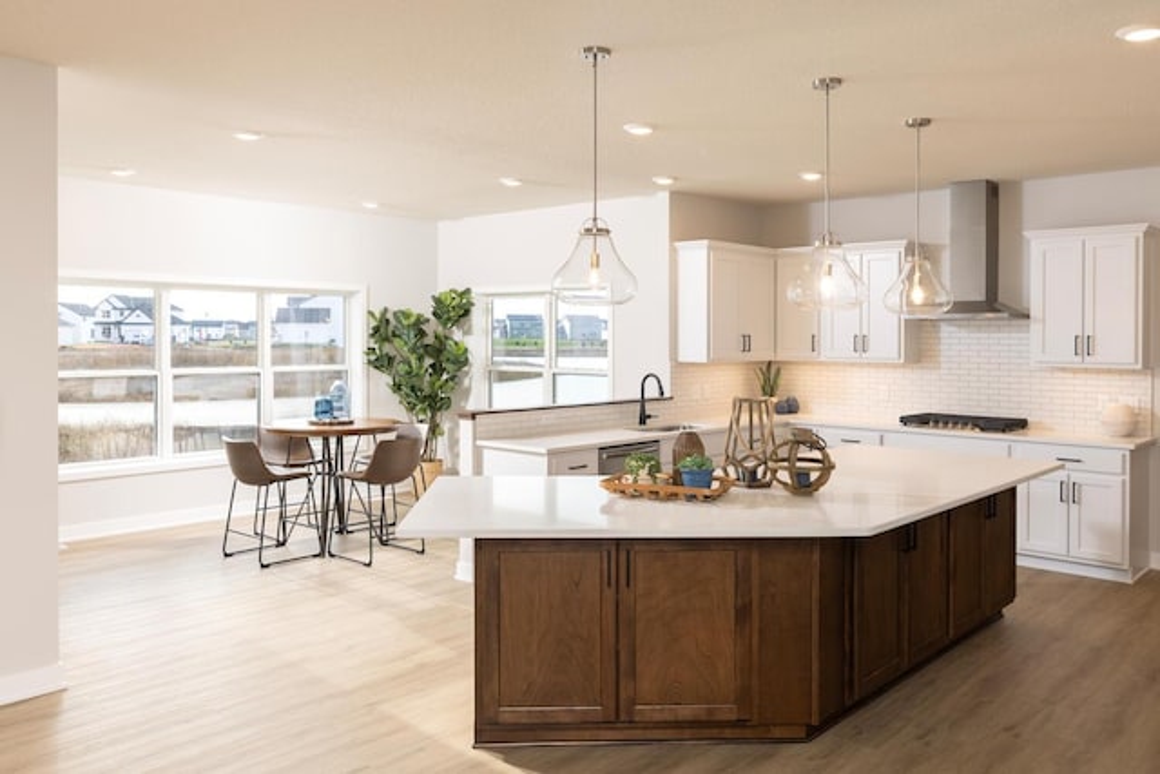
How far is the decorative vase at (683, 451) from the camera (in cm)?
414.8
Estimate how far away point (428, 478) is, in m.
8.641
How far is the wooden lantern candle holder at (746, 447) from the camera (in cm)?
415.6
